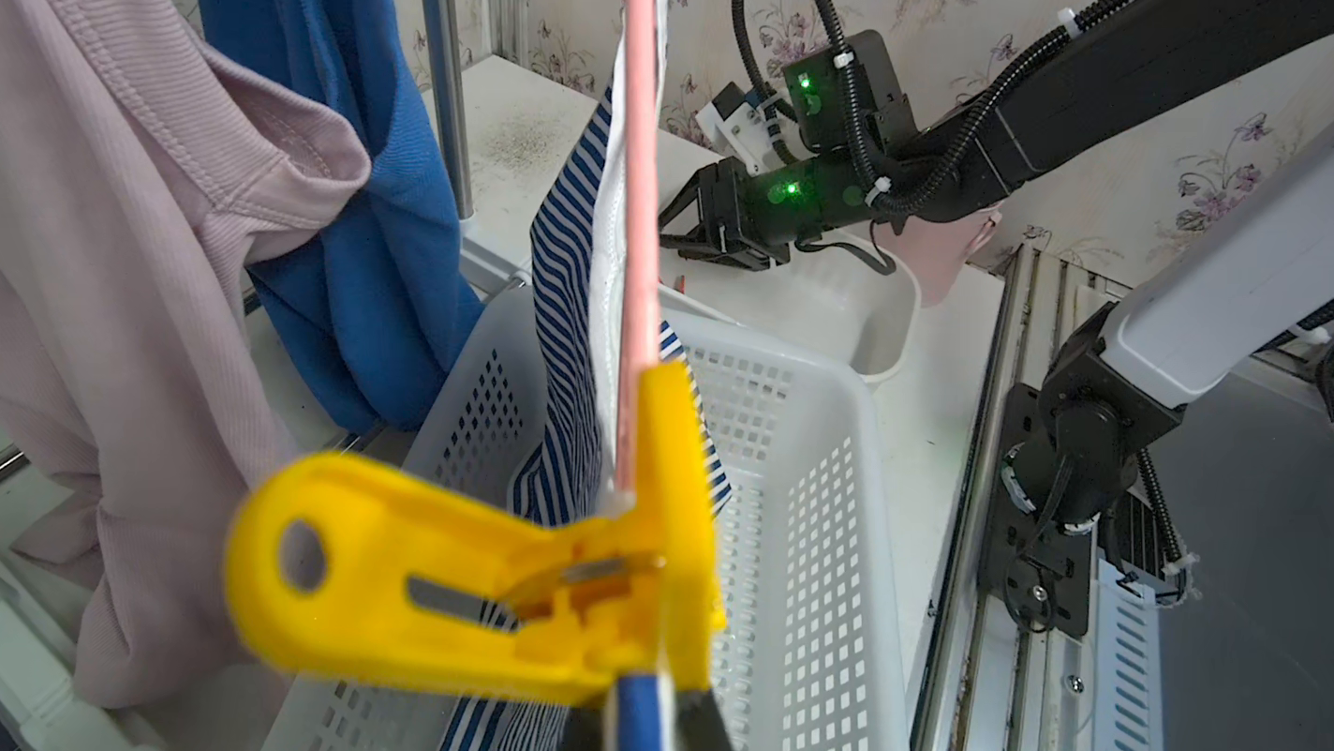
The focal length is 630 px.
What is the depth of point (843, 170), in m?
0.45
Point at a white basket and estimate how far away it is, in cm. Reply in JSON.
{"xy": [804, 652], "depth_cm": 36.2}
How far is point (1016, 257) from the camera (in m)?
0.72
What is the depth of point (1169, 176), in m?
0.62
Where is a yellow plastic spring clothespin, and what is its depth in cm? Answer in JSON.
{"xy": [611, 589], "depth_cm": 6.9}
